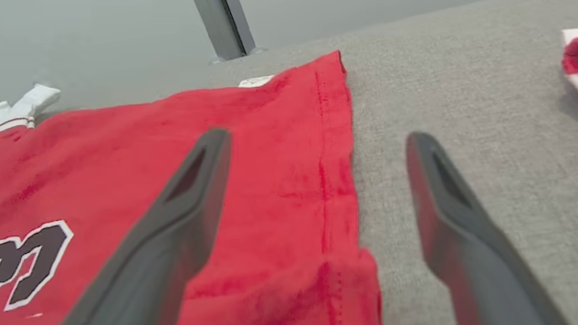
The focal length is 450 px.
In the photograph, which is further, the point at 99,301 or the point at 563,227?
the point at 563,227

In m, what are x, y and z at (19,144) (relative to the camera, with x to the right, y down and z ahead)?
(-0.180, -0.013, 0.311)

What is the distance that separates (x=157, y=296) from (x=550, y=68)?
0.25 meters

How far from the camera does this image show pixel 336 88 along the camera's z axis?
0.27 m

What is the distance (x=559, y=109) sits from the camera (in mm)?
213

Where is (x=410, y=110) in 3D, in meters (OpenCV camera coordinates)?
(0.068, -0.029, 0.246)

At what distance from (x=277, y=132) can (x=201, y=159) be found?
16.5 centimetres

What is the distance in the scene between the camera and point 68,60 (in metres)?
0.71

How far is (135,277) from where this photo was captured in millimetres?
73

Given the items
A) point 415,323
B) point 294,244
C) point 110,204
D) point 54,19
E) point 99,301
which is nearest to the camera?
point 99,301

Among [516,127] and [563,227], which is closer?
[563,227]

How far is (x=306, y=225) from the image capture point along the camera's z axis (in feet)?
0.66

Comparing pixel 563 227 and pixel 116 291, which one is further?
pixel 563 227

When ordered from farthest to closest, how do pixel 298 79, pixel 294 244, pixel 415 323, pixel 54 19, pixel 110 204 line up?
pixel 54 19, pixel 298 79, pixel 110 204, pixel 294 244, pixel 415 323

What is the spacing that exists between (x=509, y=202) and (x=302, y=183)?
3.67 inches

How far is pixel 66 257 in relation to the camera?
0.718 ft

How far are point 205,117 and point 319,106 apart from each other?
0.249 feet

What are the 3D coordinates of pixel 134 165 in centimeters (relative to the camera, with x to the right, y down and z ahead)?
(-8.9, 0.1, 26.8)

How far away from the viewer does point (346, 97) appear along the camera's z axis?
10.42 inches

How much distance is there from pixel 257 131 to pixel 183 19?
18.37 inches

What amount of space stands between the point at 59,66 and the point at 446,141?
681 mm

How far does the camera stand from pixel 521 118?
217 mm

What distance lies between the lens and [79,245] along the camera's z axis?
22.3 cm
